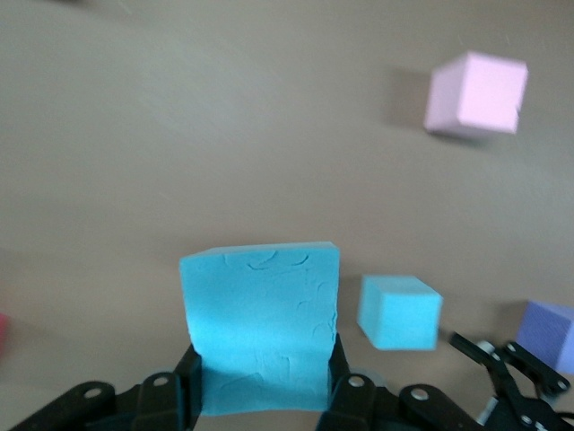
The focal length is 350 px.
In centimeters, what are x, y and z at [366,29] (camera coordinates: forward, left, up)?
(35.4, -7.9, 19.5)

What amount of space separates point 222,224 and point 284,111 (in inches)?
5.24

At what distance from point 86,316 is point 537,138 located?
1.759 feet

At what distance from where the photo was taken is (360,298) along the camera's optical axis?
39.8cm

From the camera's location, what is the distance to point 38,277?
1.165 ft

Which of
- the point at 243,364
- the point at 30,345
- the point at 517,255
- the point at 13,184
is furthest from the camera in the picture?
the point at 517,255

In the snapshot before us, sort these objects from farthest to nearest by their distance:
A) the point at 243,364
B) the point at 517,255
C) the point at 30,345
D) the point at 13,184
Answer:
the point at 517,255 > the point at 30,345 > the point at 13,184 > the point at 243,364

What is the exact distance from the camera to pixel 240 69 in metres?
0.346

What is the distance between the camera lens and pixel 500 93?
313mm

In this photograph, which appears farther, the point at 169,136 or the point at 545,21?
the point at 545,21

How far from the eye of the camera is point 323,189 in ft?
1.228

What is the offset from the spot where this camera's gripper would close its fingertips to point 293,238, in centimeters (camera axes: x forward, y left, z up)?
(21.5, -1.5, 4.2)

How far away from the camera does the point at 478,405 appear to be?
0.438 metres

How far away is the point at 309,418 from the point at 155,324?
8.46 inches

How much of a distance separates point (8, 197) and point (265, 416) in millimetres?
363

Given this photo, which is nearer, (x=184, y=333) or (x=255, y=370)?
(x=255, y=370)

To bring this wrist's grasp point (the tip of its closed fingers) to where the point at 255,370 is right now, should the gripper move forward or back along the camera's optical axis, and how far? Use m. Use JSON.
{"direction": "back", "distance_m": 0.024}

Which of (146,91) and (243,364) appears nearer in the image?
(243,364)

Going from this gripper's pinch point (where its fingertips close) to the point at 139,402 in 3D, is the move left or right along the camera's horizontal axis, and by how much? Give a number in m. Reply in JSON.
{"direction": "left", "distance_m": 0.034}

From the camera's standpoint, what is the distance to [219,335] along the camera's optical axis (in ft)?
0.452

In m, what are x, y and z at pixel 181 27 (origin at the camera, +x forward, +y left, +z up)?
(0.334, 0.105, 0.186)

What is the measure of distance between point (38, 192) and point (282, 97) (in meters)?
0.263

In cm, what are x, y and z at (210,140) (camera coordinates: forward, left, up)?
(35.4, 8.1, 8.0)

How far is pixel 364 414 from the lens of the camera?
0.094m

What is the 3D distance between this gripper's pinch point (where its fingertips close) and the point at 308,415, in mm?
306

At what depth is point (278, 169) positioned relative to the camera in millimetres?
366

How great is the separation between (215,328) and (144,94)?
0.285 meters
